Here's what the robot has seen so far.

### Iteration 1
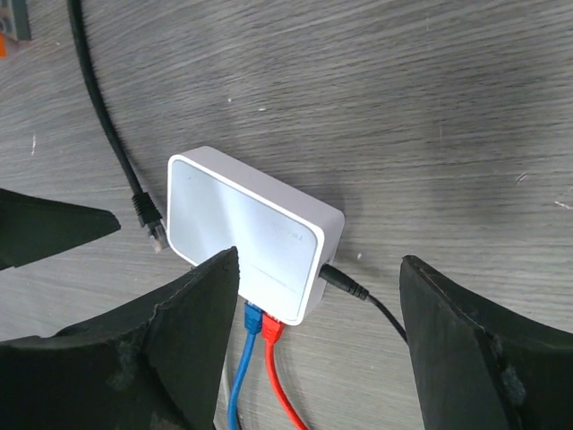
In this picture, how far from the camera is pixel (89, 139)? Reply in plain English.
Roughly 11.9 inches from the viewpoint.

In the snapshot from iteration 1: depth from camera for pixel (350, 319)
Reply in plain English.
Pixel (350, 319) sits about 8.7 inches away.

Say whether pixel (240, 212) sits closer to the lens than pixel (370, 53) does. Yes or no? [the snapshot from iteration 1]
No


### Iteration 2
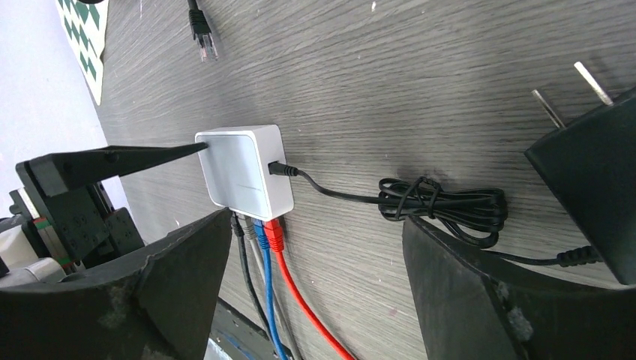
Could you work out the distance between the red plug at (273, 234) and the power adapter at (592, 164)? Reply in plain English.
My estimate is 8.3 inches.


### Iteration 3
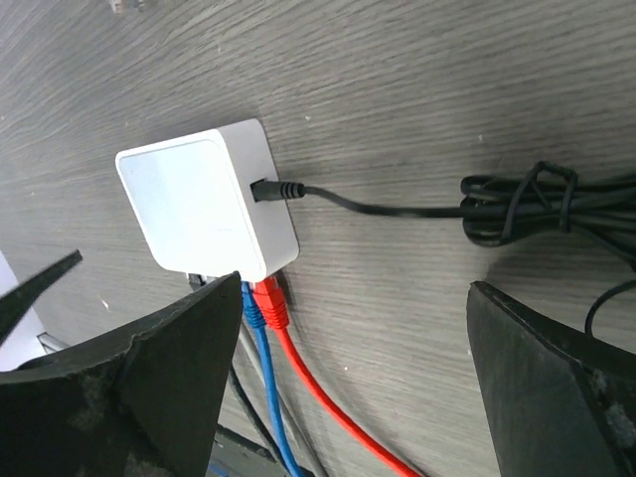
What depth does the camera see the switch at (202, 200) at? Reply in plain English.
The depth is 7.9 inches.

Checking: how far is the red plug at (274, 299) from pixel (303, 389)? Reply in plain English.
About 2.9 inches apart.

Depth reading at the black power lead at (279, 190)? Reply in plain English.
Estimated at 6.9 inches.


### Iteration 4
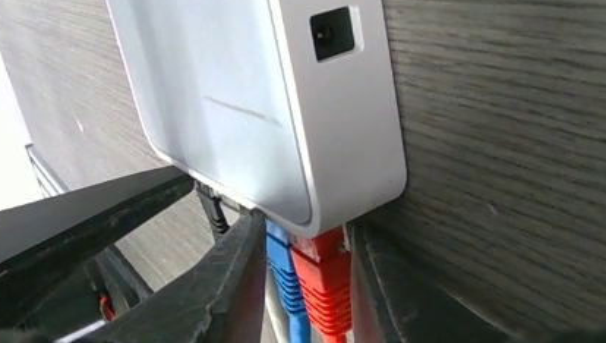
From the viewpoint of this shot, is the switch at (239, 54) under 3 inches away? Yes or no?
No

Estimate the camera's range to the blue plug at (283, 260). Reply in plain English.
Its depth is about 6.2 inches.


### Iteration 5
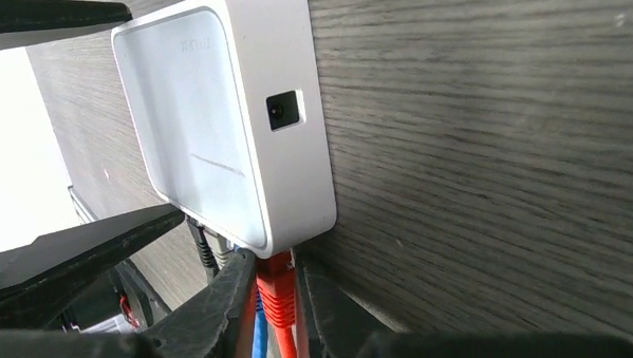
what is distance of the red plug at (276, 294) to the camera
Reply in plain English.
About 5.7 inches from the camera.


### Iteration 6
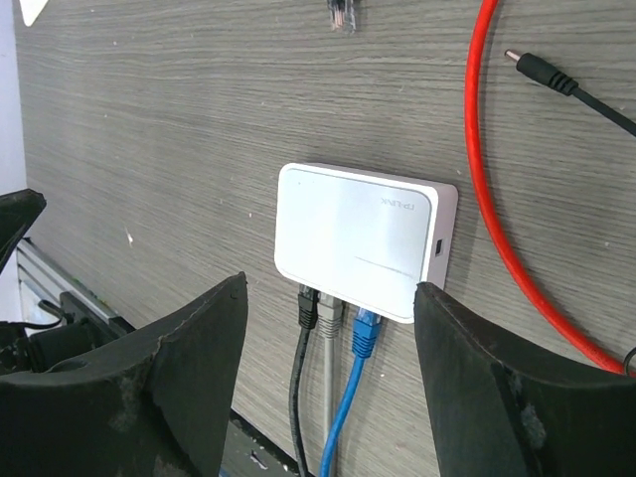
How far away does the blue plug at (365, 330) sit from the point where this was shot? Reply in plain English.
Roughly 9.4 inches.

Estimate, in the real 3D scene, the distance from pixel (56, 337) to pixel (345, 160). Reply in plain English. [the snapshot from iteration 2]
Estimated: 6.3 inches.

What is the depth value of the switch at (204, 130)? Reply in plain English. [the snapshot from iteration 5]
About 5.1 inches from the camera.

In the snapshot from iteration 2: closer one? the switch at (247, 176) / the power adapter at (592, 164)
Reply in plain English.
The power adapter is the nearer one.

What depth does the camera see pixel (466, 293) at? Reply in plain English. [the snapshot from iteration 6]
8.3 inches, roughly.

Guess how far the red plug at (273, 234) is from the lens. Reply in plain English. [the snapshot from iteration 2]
Somewhere near 10.4 inches.

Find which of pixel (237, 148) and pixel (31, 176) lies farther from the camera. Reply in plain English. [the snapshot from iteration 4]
Pixel (31, 176) is further.

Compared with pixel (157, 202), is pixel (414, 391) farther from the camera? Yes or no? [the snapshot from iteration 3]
No

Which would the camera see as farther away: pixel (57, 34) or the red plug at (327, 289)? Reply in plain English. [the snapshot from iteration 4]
Pixel (57, 34), I'd say.

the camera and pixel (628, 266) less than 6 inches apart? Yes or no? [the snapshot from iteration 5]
Yes

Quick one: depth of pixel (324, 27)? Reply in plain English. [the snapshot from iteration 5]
It's roughly 4.3 inches from the lens.

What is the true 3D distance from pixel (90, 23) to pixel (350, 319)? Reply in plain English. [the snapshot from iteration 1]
9.5 inches or so.

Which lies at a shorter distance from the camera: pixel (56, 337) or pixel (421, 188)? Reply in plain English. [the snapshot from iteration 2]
That would be pixel (56, 337).

